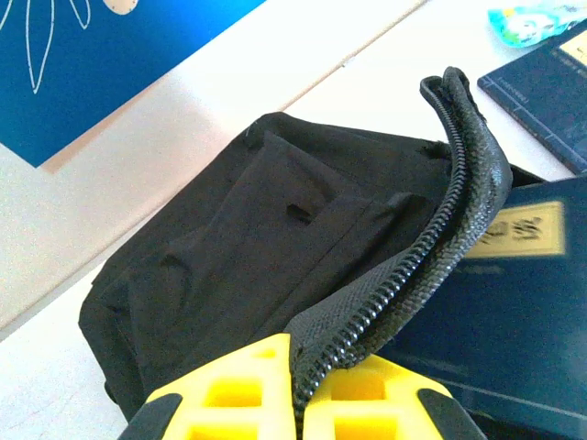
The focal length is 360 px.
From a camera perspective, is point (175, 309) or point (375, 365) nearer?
point (375, 365)

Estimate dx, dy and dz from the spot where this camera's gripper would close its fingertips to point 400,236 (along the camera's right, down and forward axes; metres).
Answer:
(0.085, -0.019, 0.202)

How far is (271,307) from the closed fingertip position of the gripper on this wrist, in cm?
20.9

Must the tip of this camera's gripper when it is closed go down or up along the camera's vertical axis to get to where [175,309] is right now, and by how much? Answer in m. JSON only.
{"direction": "down", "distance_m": 0.049}

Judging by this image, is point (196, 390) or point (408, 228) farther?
point (408, 228)

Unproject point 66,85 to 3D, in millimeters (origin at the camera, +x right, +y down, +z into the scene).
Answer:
(-238, -138, 373)

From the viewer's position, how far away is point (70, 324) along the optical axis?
0.431m

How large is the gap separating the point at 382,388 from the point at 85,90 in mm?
434

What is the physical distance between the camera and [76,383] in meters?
0.383

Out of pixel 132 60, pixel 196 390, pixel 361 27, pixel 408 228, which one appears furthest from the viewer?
pixel 361 27

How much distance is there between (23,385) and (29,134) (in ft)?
0.921

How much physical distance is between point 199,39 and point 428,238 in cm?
43.5

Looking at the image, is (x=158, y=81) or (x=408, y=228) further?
(x=158, y=81)

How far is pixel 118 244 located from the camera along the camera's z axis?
0.494 meters

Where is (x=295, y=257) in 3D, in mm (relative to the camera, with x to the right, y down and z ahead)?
(1, 34, 316)

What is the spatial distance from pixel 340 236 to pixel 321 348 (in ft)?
0.784

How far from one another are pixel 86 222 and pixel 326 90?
14.66 inches

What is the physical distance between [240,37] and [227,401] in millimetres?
463

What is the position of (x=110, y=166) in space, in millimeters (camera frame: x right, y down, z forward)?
(-230, -64, 447)

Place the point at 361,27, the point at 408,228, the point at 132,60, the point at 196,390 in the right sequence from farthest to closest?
the point at 361,27 > the point at 132,60 > the point at 408,228 > the point at 196,390

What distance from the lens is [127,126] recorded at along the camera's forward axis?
0.432 metres

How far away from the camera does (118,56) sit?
38.6 cm

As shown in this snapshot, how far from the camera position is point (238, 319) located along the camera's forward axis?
30.4 cm

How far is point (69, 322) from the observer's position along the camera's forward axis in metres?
0.434

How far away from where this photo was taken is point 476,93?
1.382 feet

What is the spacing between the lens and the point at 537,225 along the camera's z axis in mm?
199

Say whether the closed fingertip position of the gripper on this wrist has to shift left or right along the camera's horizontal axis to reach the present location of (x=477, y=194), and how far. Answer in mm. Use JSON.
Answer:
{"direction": "right", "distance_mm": 39}
